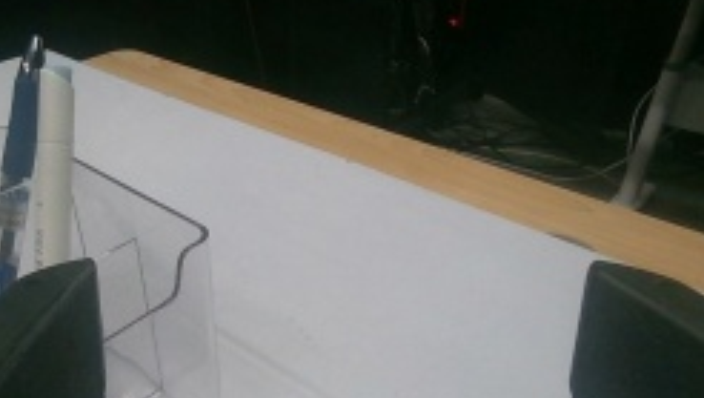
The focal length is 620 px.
- How far would I have to move to get from the pens located at (24, 167) to the surface at (407, 35) in a straight line? No need to be exact.
- My estimate is 186 cm.
- How much further away from here is the surface at (702, 270) than the surface at (447, 387)? No need to be exact.
- The surface at (702, 270) is 12 cm farther back.
- The pens located at (24, 167) — depth? No need to be exact.
- Its depth is about 22 cm.
- How far does the camera sit from the surface at (155, 359)? No need to be exact.
- Close to 18 cm.
- How far from the camera would you say the surface at (659, 241) is? No need to be exact.
- It's roughly 42 cm from the lens.
- Where along the depth axis is the surface at (407, 35), counting from the camera? No need to be exact.
- Close to 200 cm.
- What's the distance to the surface at (459, 147) from the camera position? No need to be exact.
- The surface at (459, 147) sits about 208 cm away.
